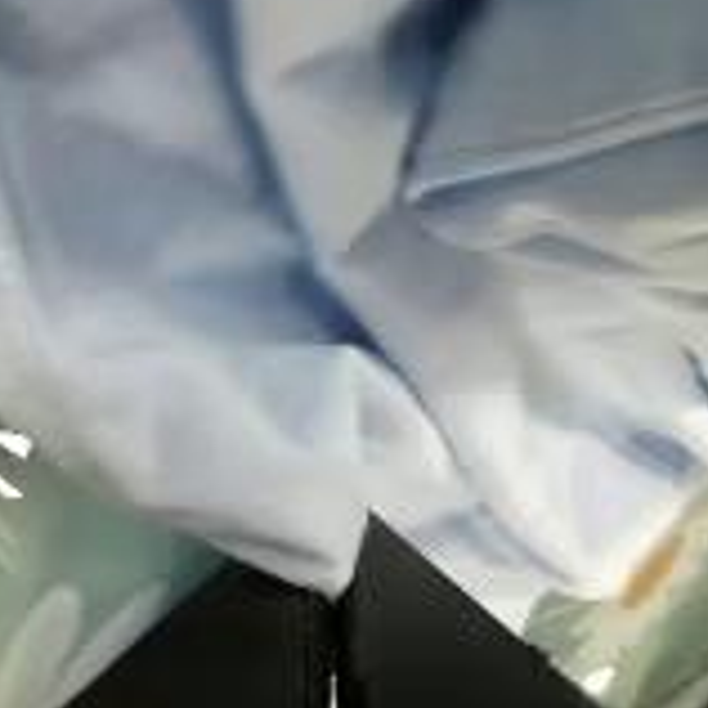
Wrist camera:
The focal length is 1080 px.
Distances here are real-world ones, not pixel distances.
how far the spot at pixel (x=87, y=562) from the spot at pixel (x=15, y=481) 2.7 centimeters.
how far the spot at pixel (x=168, y=566) from the spot at pixel (x=168, y=548) 0.5 centimeters.
how far the spot at pixel (x=33, y=593) from the spot at pixel (x=584, y=643) 28.7 centimeters.
What's the distance to the spot at pixel (x=15, y=481) from the camera position? 15.5 centimeters.
